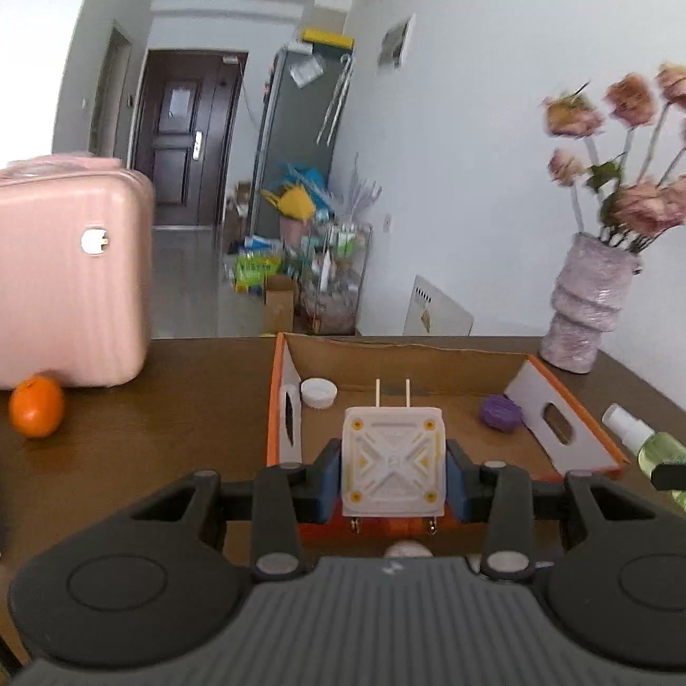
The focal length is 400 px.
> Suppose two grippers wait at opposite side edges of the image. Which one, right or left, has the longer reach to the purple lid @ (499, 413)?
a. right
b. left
b
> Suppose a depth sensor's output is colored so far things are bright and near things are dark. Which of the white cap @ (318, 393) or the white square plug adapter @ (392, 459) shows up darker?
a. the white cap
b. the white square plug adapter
b
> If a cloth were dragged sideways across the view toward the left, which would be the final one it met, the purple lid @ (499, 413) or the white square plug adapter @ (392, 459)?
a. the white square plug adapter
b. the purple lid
a
